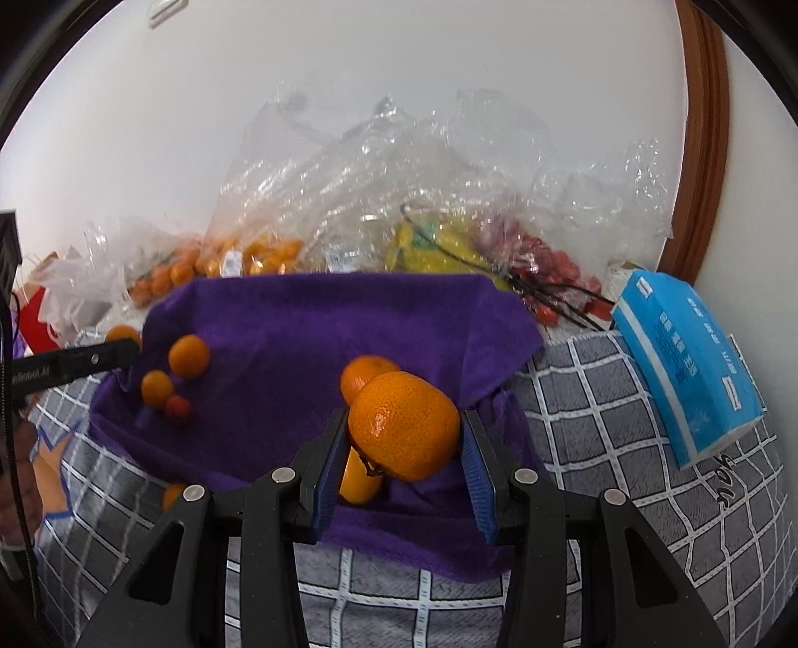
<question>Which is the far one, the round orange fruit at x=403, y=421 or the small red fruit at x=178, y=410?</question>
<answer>the small red fruit</answer>
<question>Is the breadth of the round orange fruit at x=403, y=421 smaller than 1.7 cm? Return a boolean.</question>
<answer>false</answer>
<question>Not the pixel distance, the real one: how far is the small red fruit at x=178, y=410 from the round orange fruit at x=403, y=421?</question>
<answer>0.195 m</answer>
